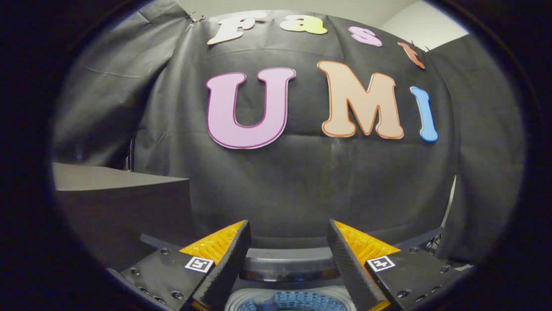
<question>From this vantage point, how far off is the black cloth wall seen at 294,183? Use a full sentence.</question>
<answer>The estimated depth of the black cloth wall seen at 294,183 from the camera is 39.2 centimetres.</answer>
<question>Can you tell how far point 402,241 is from the camera? Tell me briefly.</question>
<answer>The scene depth at point 402,241 is 35.4 centimetres.</answer>
<question>What's the distance to point 383,233 from the camera position? Use a full sentence.</question>
<answer>From where the picture was taken, point 383,233 is about 36.8 centimetres away.</answer>
<question>Guess how far point 333,174 is from the lens. Use a full sentence.</question>
<answer>Relative to the camera, point 333,174 sits at a depth of 38.9 centimetres.</answer>
